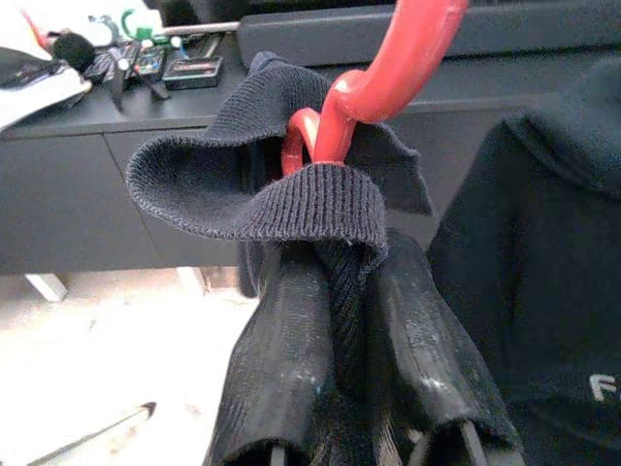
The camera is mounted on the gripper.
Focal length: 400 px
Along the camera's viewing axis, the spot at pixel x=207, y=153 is 9.5 centimetres out.
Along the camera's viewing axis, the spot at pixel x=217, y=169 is 9.9 centimetres out.
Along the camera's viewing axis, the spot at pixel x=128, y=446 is 79.2 centimetres out.
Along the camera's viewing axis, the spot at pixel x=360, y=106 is 6.3 centimetres out.
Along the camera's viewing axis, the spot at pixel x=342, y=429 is 7.0 centimetres out.
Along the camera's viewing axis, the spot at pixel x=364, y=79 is 6.3 centimetres out.
